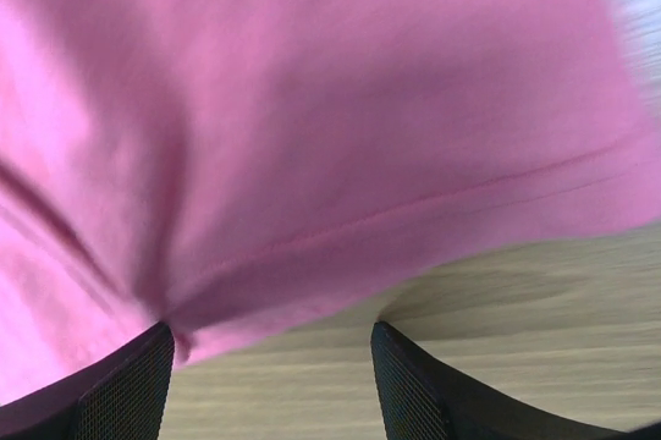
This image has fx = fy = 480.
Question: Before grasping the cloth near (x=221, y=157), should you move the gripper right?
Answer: no

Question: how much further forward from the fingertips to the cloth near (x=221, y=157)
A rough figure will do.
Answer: 17 mm more.

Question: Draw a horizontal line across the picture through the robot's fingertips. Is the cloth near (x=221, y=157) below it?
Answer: No.

